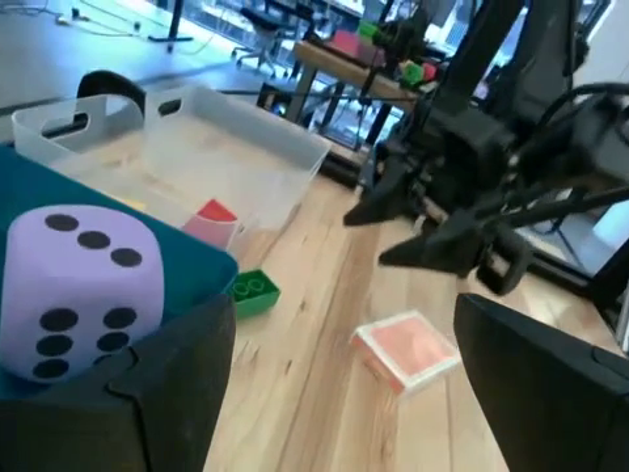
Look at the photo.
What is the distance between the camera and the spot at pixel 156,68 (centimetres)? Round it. 354 cm.
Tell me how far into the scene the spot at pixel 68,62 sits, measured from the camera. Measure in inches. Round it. 117 in.
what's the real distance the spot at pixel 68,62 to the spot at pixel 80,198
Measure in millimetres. 3325 mm.
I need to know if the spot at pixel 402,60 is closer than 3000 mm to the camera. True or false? True.
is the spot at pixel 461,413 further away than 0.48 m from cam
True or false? False.
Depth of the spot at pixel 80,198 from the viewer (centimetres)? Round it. 31 cm.
